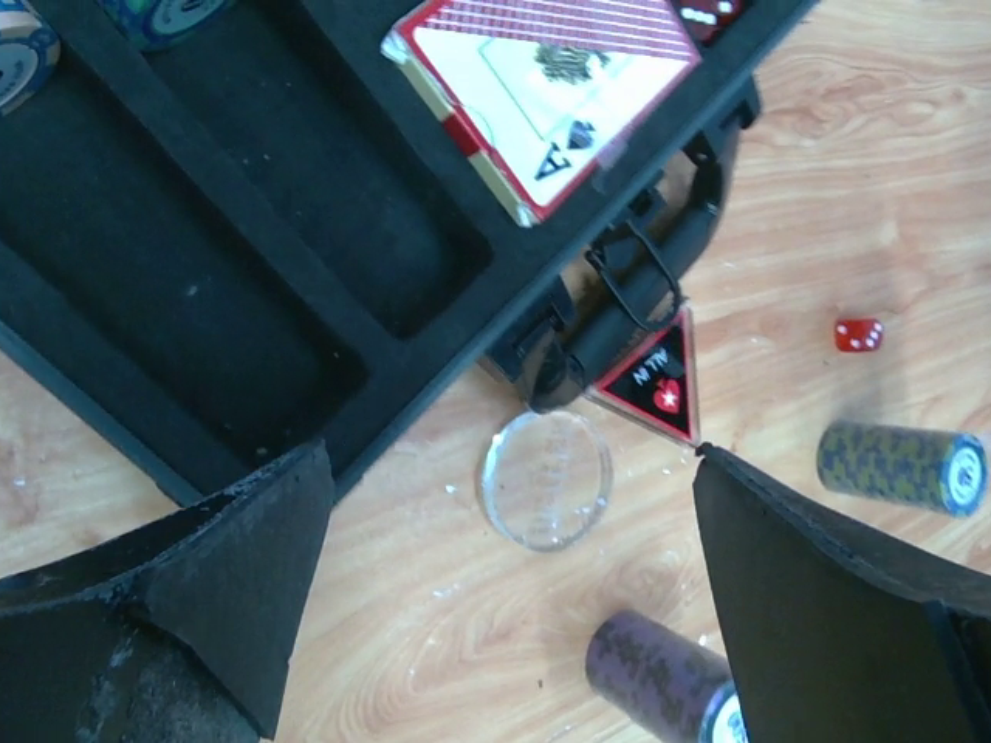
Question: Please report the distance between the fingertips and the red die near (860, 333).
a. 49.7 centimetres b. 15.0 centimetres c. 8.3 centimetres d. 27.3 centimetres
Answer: d. 27.3 centimetres

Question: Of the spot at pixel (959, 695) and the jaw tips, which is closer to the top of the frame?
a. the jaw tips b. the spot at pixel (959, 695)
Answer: a. the jaw tips

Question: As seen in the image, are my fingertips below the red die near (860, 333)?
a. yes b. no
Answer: a. yes

